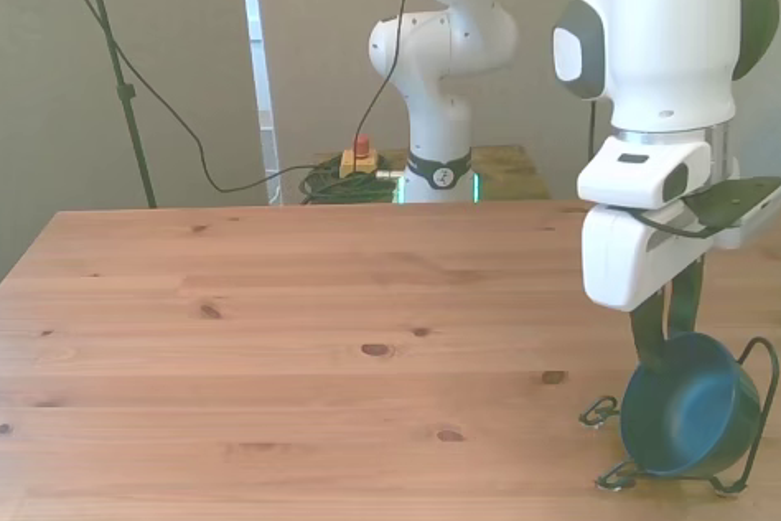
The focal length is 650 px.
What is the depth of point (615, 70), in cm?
48.9
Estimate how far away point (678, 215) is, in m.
0.510
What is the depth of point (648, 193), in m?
0.450
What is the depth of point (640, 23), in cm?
45.5
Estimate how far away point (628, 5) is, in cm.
46.0
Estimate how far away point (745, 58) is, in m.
0.537
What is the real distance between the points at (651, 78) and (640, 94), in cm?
1.6
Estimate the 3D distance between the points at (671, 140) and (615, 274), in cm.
10.4
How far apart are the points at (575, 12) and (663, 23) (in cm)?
9.8
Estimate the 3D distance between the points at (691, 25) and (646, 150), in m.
0.089
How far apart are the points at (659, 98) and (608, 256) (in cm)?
11.9
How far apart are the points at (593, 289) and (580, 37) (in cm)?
20.0
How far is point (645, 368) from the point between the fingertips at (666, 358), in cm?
3.3
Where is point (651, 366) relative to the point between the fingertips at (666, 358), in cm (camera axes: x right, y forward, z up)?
-2.5, -2.5, -0.3
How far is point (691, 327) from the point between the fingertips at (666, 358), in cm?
3.5
